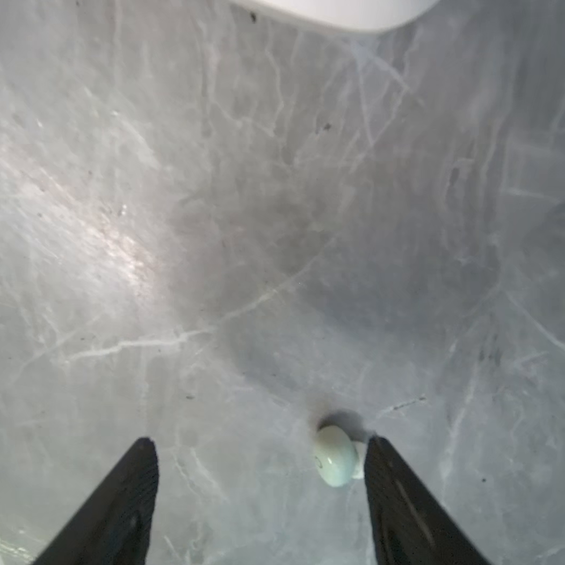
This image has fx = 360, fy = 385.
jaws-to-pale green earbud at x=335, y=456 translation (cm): right by 2.9, then down by 3.9, then forward by 2.7
